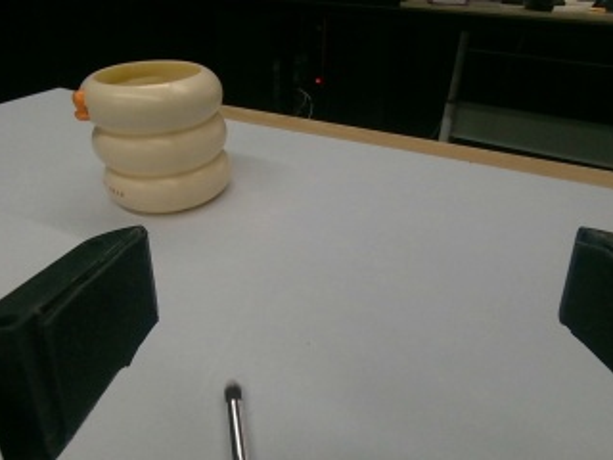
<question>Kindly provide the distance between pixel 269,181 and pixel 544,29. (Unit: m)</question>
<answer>1.028</answer>
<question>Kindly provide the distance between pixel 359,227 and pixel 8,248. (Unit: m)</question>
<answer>0.249</answer>
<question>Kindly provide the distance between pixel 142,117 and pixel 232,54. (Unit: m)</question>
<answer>1.385</answer>
